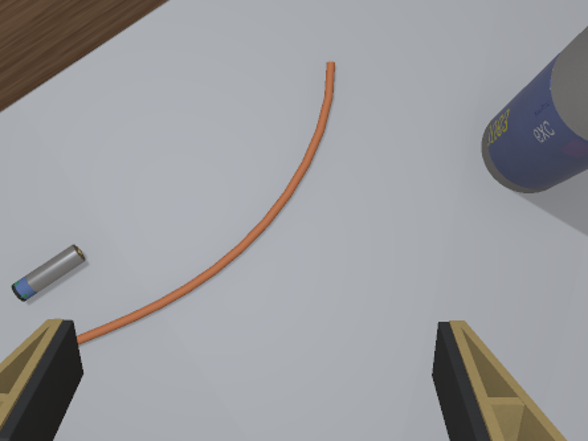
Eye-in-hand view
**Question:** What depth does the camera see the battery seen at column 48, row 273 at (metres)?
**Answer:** 0.432 meters

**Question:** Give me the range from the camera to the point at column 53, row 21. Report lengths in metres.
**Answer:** 0.930 meters

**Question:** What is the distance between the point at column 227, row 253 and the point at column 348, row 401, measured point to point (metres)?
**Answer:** 0.132 meters

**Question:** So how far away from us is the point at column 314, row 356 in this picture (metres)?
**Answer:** 0.440 meters

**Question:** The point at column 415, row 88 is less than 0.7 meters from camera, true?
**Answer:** yes

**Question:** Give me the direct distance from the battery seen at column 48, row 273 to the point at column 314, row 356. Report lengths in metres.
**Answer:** 0.191 meters

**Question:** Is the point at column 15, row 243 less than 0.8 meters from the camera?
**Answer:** yes

